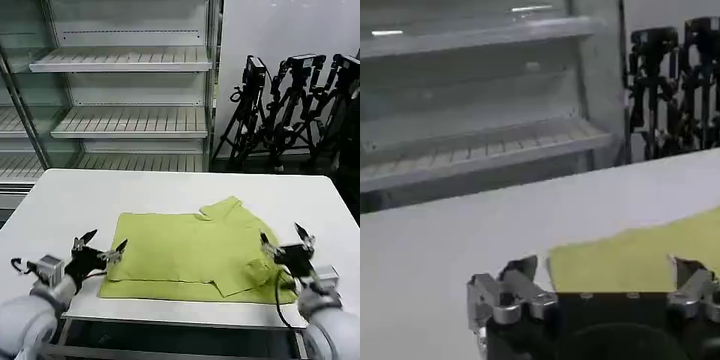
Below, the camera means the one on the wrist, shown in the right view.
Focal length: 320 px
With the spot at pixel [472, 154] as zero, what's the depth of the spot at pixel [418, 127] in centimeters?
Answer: Estimated 25 cm.
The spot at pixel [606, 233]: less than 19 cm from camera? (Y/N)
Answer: N
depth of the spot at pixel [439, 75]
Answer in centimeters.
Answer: Somewhere near 130 cm.
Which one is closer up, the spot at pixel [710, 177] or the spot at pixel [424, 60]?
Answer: The spot at pixel [710, 177].
